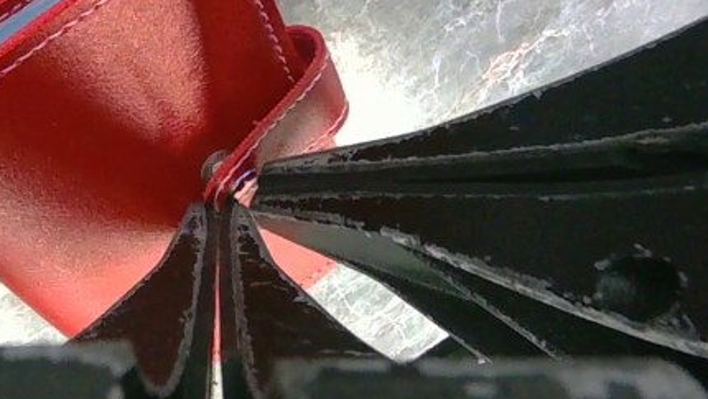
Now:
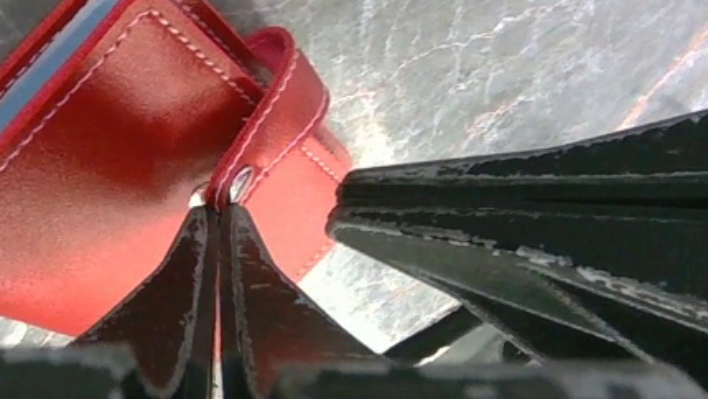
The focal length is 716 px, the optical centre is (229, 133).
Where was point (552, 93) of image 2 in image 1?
[591, 24]
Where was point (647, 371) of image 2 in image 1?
on the gripper
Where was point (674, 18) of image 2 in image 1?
out of view
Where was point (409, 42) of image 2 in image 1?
out of view
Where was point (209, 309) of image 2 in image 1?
on the gripper
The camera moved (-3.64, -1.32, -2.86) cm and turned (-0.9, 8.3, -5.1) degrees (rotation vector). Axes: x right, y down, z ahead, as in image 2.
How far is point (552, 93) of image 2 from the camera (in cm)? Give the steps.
In image 1: (591, 24)
Lens distortion: small
Without the rotation = (591, 24) rotated by (0.9, -8.3, 5.1) degrees = (478, 46)
Disparity in x = 478 - 552 = -74 px
Pixels from centre = 478 - 229 = 249 px
Depth = (focal length * move right - pixels from centre * move ahead) / disparity = (716 * (-3.64) - 249 * (-2.86)) / (-74) = (-2606.24 - (-712.14)) / (-74) = -1894.1 / (-74) = 25.6 cm
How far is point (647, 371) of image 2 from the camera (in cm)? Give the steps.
In image 1: it moves with the camera, so can't triangulate
Depth ≈ 3.4 cm
